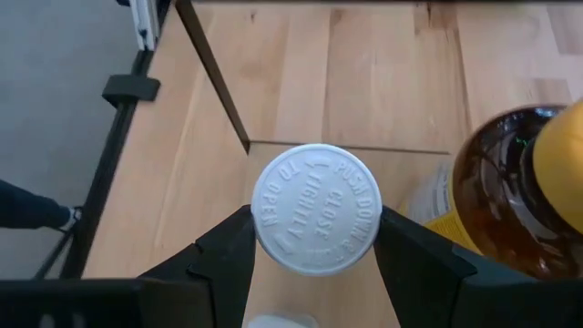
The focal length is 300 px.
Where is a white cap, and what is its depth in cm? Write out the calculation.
Position in the image: (316, 203)
Edges: (316, 144), (316, 275)
Span in the image = 275 - 144 = 131 px
True span: about 4.4 cm
Distance = focal length * true span / span in the image = 300 * 4.4 / 131 = 10.1 cm
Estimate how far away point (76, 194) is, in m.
1.180
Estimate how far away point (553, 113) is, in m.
0.106
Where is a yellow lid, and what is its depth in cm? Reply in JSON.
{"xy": [557, 156], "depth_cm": 8.1}
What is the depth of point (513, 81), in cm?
29.2
